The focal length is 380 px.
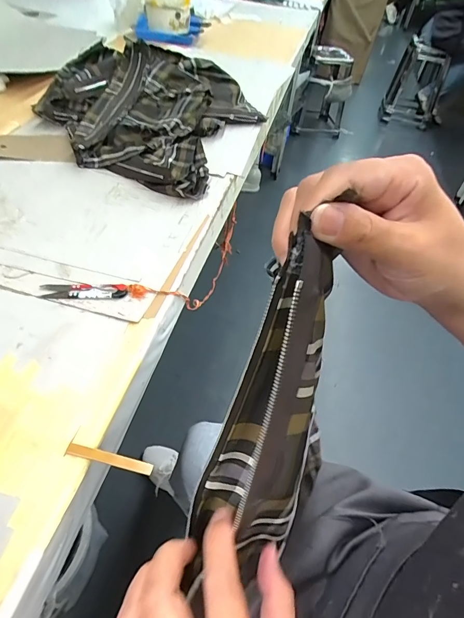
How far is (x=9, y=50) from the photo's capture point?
114.7 centimetres

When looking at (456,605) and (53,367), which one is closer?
(456,605)

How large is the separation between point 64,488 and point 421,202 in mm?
339

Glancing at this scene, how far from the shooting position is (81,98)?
0.727 meters

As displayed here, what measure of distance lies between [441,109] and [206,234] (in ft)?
8.188

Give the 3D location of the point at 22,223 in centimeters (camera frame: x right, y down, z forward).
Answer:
(-29.9, -12.2, 54.6)

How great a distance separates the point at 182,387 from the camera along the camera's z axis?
3.937 ft

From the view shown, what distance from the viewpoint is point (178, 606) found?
20.4cm

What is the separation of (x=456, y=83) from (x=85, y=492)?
2702 mm

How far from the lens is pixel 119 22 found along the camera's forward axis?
119.7 centimetres

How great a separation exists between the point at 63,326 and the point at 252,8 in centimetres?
175.7

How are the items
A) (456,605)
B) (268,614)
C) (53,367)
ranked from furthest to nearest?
(53,367)
(268,614)
(456,605)

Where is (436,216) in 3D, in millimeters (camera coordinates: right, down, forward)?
(102, -46, 190)

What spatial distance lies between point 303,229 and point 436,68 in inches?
104.53

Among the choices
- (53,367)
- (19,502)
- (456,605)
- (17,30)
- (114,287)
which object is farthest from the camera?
(17,30)

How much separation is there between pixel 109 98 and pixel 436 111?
2367mm

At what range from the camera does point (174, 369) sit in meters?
1.200

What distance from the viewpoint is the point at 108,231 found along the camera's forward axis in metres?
0.543

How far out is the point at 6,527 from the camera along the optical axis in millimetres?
300

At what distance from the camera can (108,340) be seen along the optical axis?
1.400 feet

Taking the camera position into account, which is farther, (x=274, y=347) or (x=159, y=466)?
(x=159, y=466)

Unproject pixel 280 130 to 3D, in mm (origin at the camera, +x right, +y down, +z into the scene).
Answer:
(216, -804, 1719)

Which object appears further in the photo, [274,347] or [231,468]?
[231,468]
